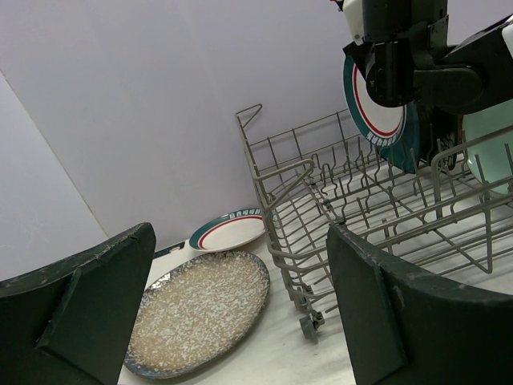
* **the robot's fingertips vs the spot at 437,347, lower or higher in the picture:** higher
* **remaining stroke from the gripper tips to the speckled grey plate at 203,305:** 11.5 cm
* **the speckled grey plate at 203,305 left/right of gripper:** left
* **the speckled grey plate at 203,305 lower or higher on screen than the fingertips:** lower
